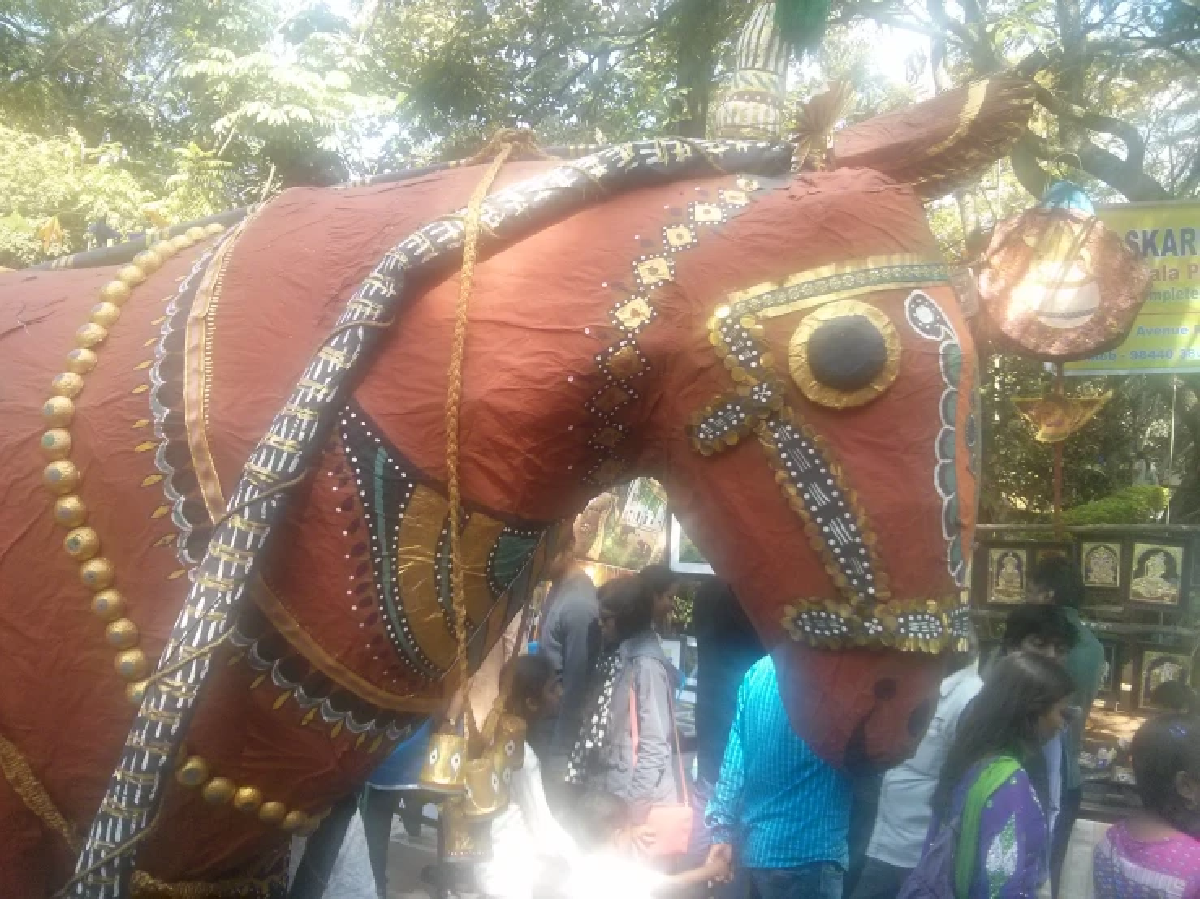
Between the decorative bridle strap at (457, 383) and the woman in blue patterned dress, the lens is nearest to the decorative bridle strap.
The depth of the person in white shirt at (915, 791) is 4.19m.
The actual distance between the person in white shirt at (915, 791) and the decorative bridle strap at (457, 383) is close to 2.63m.
The object referred to as the decorative bridle strap at (457, 383) is roughly 0.90m long.
